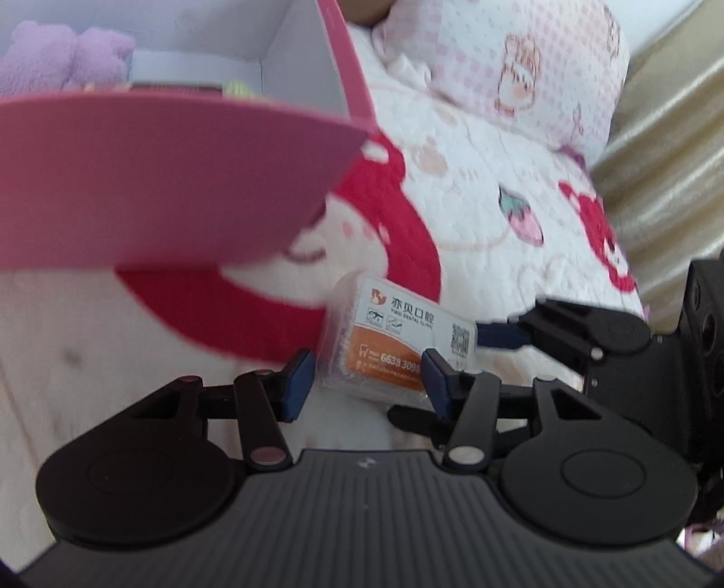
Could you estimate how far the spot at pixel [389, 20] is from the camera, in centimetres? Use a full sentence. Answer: Looking through the camera, the spot at pixel [389, 20] is about 29.2 centimetres away.
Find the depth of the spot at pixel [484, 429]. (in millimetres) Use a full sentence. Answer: From the viewpoint of this photo, the spot at pixel [484, 429] is 61 millimetres away.
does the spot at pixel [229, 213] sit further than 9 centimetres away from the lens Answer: Yes.
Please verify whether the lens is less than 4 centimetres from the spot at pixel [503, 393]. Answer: No.
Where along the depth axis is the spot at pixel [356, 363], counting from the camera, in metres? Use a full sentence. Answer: In camera coordinates, the spot at pixel [356, 363] has a depth of 0.121 metres.
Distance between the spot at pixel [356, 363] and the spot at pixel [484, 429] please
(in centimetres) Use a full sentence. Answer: A string stretched from the spot at pixel [356, 363] to the spot at pixel [484, 429] would measure 6.6 centimetres.
